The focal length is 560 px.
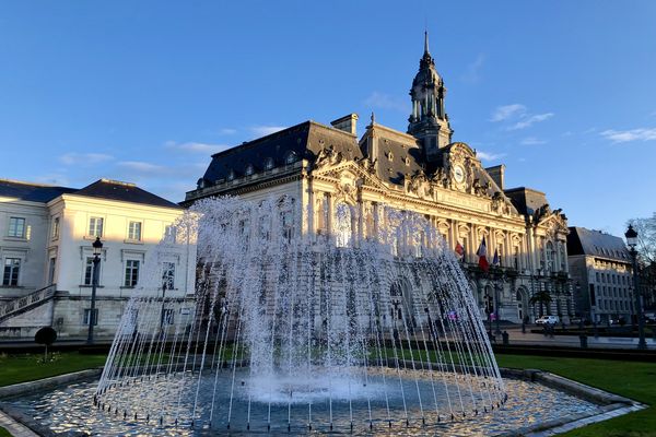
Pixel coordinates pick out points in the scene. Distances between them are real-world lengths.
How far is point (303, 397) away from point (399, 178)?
53.7 m

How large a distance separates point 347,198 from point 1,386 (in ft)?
144

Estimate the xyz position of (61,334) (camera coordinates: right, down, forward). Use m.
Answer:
(-19.17, 8.38, 40.25)

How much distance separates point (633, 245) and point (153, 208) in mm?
34890

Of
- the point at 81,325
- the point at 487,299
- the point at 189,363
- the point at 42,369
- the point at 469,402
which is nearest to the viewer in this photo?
the point at 469,402

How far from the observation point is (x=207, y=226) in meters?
56.1

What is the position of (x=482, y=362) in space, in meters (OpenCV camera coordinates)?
(7.56, 7.03, 27.33)

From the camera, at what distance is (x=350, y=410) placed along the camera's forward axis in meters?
14.5

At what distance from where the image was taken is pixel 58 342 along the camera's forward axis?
1361 inches

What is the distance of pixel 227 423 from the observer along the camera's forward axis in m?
13.1

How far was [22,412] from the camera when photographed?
13672 mm

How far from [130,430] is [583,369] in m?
17.8

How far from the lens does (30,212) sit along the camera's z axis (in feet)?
146

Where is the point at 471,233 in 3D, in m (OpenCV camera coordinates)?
(19.88, 2.04, 77.31)

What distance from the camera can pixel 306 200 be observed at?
5434cm

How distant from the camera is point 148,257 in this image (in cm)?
4547

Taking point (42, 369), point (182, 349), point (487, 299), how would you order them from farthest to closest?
point (487, 299)
point (182, 349)
point (42, 369)

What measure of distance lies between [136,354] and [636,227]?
69.9 meters

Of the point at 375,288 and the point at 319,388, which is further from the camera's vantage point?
the point at 375,288

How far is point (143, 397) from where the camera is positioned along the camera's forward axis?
55.5ft

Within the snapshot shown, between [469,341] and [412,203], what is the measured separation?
30580 mm

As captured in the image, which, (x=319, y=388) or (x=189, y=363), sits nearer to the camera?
(x=319, y=388)

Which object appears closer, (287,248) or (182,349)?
(182,349)
